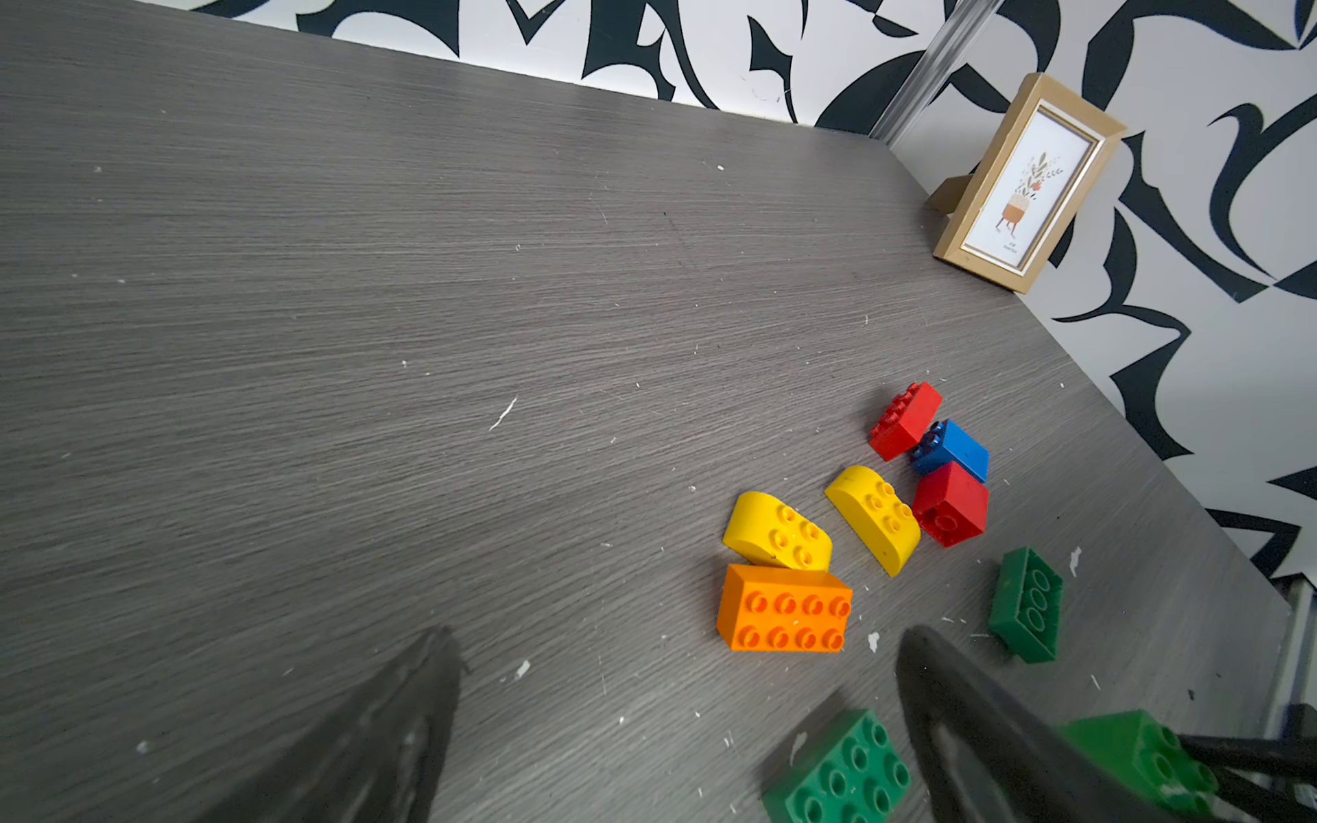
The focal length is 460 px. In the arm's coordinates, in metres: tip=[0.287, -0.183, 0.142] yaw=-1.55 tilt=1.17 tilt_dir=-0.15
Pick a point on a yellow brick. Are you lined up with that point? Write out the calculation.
Yellow brick: pixel (861, 495)
Spot straight below the gripper: (556, 719)
Error right in the image ≈ 0.172 m
Error up in the image ≈ 0.114 m
Image right, in the arm's axes = (cos(yaw), sin(yaw)) = (cos(-1.55), sin(-1.55)) = (0.021, -1.000)
Image up, in the arm's axes = (-sin(yaw), cos(yaw)) = (1.000, 0.021)
Move = error right × image right + error up × image up = 0.172 × (0.021, -1.000) + 0.114 × (1.000, 0.021) = (0.118, -0.170) m
Target = tip + move = (0.287, -0.183) + (0.118, -0.170) = (0.405, -0.353) m
Distance to move = √(0.118² + (-0.170)²) = 0.207 m
Lined up (within 0.02 m)? 0.207 ≥ 0.02, so no
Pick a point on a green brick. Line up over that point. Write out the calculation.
Green brick: pixel (1031, 587)
Spot straight below the gripper: (556, 719)
Error right in the image ≈ 0.305 m
Error up in the image ≈ 0.077 m
Image right, in the arm's axes = (cos(yaw), sin(yaw)) = (cos(-1.55), sin(-1.55)) = (0.021, -1.000)
Image up, in the arm's axes = (-sin(yaw), cos(yaw)) = (1.000, 0.021)
Move = error right × image right + error up × image up = 0.305 × (0.021, -1.000) + 0.077 × (1.000, 0.021) = (0.083, -0.303) m
Target = tip + move = (0.287, -0.183) + (0.083, -0.303) = (0.370, -0.486) m
Distance to move = √(0.083² + (-0.303)²) = 0.314 m
Lined up before moving (within 0.02 m)? 0.314 ≥ 0.02, so no
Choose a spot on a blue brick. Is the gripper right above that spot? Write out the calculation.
Blue brick: pixel (944, 447)
Spot straight below the gripper: (556, 719)
Error right in the image ≈ 0.245 m
Error up in the image ≈ 0.156 m
Image right, in the arm's axes = (cos(yaw), sin(yaw)) = (cos(-1.55), sin(-1.55)) = (0.021, -1.000)
Image up, in the arm's axes = (-sin(yaw), cos(yaw)) = (1.000, 0.021)
Move = error right × image right + error up × image up = 0.245 × (0.021, -1.000) + 0.156 × (1.000, 0.021) = (0.161, -0.242) m
Target = tip + move = (0.287, -0.183) + (0.161, -0.242) = (0.448, -0.425) m
Distance to move = √(0.161² + (-0.242)²) = 0.291 m
Lined up (within 0.02 m)? 0.291 ≥ 0.02, so no
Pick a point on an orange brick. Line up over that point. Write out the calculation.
Orange brick: pixel (784, 610)
Spot straight below the gripper: (556, 719)
Error right in the image ≈ 0.097 m
Error up in the image ≈ 0.041 m
Image right, in the arm's axes = (cos(yaw), sin(yaw)) = (cos(-1.55), sin(-1.55)) = (0.021, -1.000)
Image up, in the arm's axes = (-sin(yaw), cos(yaw)) = (1.000, 0.021)
Move = error right × image right + error up × image up = 0.097 × (0.021, -1.000) + 0.041 × (1.000, 0.021) = (0.043, -0.096) m
Target = tip + move = (0.287, -0.183) + (0.043, -0.096) = (0.330, -0.279) m
Distance to move = √(0.043² + (-0.096)²) = 0.105 m
Lined up before moving (within 0.02 m)? 0.105 ≥ 0.02, so no
